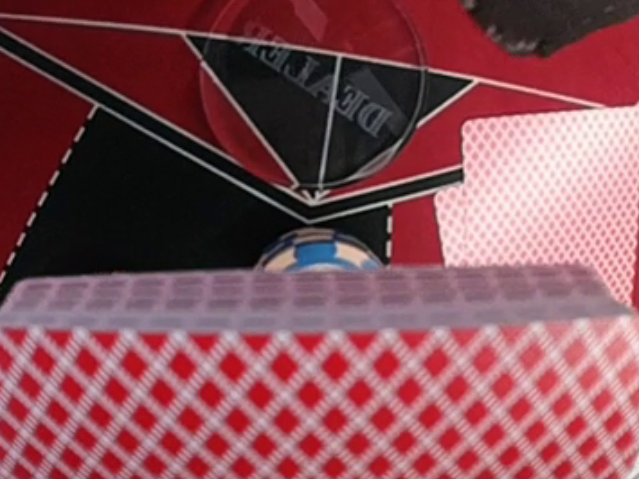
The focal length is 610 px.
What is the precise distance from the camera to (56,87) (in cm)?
15.5

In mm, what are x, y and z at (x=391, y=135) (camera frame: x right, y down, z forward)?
(20, -28, 163)

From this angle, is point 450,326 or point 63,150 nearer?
point 450,326

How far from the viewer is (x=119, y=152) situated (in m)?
0.163

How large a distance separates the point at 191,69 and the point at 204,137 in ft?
0.063

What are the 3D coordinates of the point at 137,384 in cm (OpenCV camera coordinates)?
(-1.4, 1.2, 4.6)

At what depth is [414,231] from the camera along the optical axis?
17.9 cm

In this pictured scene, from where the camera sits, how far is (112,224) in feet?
0.556

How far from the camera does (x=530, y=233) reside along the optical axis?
18.3 cm

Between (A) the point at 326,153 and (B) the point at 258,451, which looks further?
(A) the point at 326,153

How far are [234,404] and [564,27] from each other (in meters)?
0.068

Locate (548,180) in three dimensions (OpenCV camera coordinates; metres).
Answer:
(0.070, -0.017, 0.178)

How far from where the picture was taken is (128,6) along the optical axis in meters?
0.150

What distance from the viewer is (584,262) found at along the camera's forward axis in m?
0.188

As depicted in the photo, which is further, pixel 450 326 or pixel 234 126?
pixel 234 126

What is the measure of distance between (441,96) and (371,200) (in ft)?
0.118

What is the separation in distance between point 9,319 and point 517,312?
4.1 centimetres

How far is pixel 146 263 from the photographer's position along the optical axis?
0.573ft

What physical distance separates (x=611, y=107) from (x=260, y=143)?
10.9cm

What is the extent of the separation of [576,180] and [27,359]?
172 millimetres

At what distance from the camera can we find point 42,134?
0.159 meters
